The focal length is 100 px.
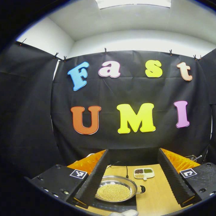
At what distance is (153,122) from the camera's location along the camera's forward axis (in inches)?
29.91

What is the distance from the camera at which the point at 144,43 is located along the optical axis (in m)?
0.89

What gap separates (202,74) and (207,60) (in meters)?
0.24

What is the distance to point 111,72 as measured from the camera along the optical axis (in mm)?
876

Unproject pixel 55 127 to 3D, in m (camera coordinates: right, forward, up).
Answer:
(-0.607, 0.940, -0.229)

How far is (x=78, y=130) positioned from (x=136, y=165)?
678 millimetres

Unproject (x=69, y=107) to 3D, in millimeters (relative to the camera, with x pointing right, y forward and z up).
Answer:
(-401, 925, 13)

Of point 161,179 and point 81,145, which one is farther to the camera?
point 81,145

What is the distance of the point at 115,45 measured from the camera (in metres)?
0.96

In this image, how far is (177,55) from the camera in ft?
2.51

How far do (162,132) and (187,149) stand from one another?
40.1 cm

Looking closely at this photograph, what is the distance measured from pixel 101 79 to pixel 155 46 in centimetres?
84.0

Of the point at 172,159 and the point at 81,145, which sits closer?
the point at 172,159

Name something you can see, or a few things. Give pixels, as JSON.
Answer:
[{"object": "tabletop", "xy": [154, 195]}, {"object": "pot", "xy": [115, 192]}, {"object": "small black handle", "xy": [142, 189]}, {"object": "dark cooktop", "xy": [116, 205]}]

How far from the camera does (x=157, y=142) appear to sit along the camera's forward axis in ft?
2.40

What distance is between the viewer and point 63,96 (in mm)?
952

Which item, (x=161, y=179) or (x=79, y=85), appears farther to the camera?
(x=79, y=85)

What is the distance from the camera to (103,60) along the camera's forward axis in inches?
35.85
